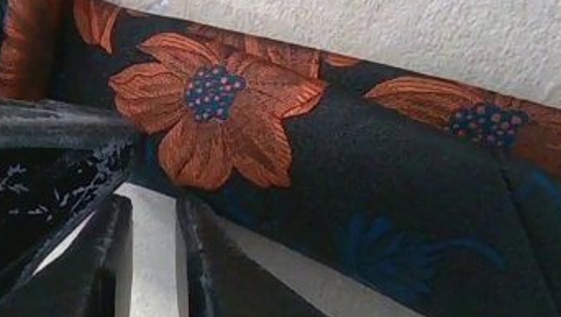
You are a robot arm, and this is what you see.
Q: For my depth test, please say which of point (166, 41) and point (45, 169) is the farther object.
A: point (166, 41)
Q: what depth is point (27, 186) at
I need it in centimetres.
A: 11.0
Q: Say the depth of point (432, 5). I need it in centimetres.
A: 12.0
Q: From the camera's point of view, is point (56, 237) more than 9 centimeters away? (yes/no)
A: Yes
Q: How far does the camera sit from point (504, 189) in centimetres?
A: 10.8
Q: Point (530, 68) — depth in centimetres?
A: 11.5
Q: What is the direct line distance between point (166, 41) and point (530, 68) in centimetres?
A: 6.3
